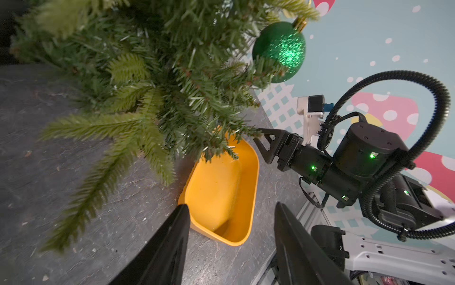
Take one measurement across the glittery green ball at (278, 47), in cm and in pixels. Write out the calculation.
Real size: about 5.2 cm
Endpoints: (264, 29), (297, 71)
Size in pixels = sqrt((297 - 264)^2 + (71 - 29)^2) = 53 px
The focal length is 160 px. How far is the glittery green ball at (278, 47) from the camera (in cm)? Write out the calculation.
Depth = focal length * real size / size in pixels = 160 * 5.2 / 53 = 15.7 cm
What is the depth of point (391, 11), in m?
0.481
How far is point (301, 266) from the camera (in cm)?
6.4
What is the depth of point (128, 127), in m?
0.154
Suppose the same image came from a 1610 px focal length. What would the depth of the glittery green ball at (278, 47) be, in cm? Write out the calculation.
Depth = focal length * real size / size in pixels = 1610 * 5.2 / 53 = 158.0 cm
